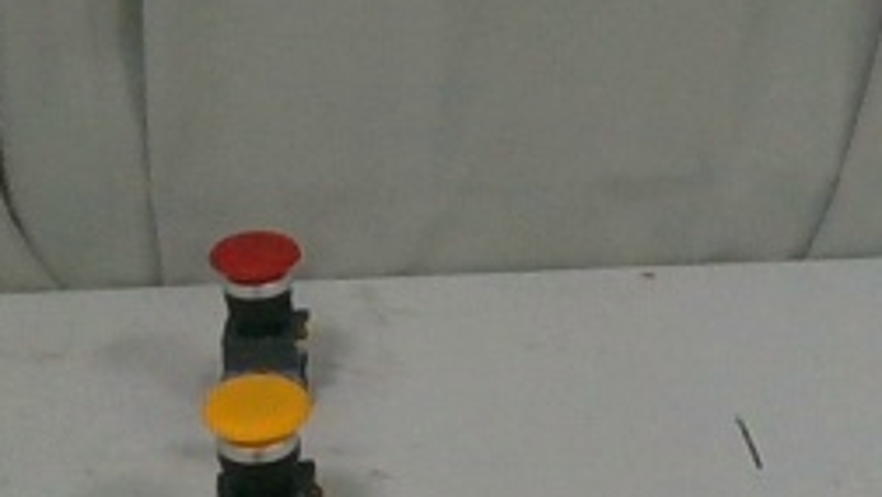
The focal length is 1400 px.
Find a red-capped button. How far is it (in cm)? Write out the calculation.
Location: (250, 260)
Opposite edges: (211, 259), (299, 259)
Span in the image = 299 − 211 = 88 px
Physical span ≈ 3.6 cm
Distance from the camera = focal length × physical span ÷ span in the image = 1400 × 3.6 ÷ 88 = 57.3 cm
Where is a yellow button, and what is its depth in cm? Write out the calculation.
Location: (257, 411)
Opposite edges: (204, 409), (309, 409)
Span in the image = 309 − 204 = 105 px
Physical span ≈ 3.6 cm
Distance from the camera = focal length × physical span ÷ span in the image = 1400 × 3.6 ÷ 105 = 48.0 cm
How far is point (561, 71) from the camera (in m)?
0.643
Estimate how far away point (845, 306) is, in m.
0.684
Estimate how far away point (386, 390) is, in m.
0.628
